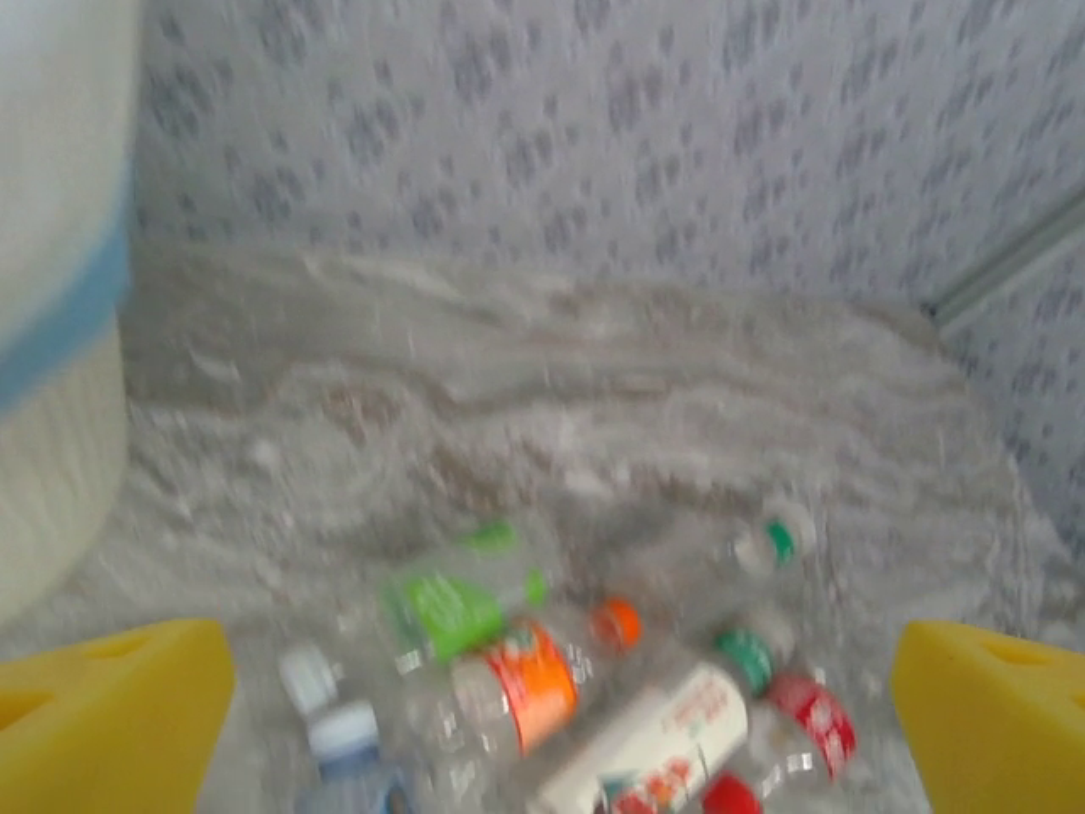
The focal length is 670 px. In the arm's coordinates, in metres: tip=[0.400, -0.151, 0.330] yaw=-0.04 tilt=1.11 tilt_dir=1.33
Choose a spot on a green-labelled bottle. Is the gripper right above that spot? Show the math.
Green-labelled bottle: pixel (450, 607)
Where the gripper would land: below the image
Offset right in the image ≈ 0.037 m
Offset up in the image ≈ 0.092 m
Image right, in the arm's axes = (cos(yaw), sin(yaw)) = (cos(-0.04), sin(-0.04)) = (0.999, -0.040)
Image up, in the arm's axes = (-sin(yaw), cos(yaw)) = (0.040, 0.999)
Move = offset right * image right + offset up * image up = 0.037 * (0.999, -0.040) + 0.092 * (0.040, 0.999) = (0.041, 0.090) m
New position = tip + move = (0.400, -0.151) + (0.041, 0.090) = (0.441, -0.061) m
Length of the move = sqrt(0.041^2 + 0.090^2) = 0.099 m
Lined up (within 0.02 m)? 0.099 >= 0.02, so no
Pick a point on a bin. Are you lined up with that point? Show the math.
Bin: pixel (51, 340)
Where the gripper would land: below the image
Offset right in the image ≈ -0.123 m
Offset up in the image ≈ 0.103 m
Image right, in the arm's axes = (cos(yaw), sin(yaw)) = (cos(-0.04), sin(-0.04)) = (0.999, -0.040)
Image up, in the arm's axes = (-sin(yaw), cos(yaw)) = (0.040, 0.999)
Move = offset right * image right + offset up * image up = -0.123 * (0.999, -0.040) + 0.103 * (0.040, 0.999) = (-0.119, 0.108) m
New position = tip + move = (0.400, -0.151) + (-0.119, 0.108) = (0.281, -0.043) m
Length of the move = sqrt((-0.119)^2 + 0.108^2) = 0.161 m
Lined up (within 0.02 m)? 0.161 >= 0.02, so no
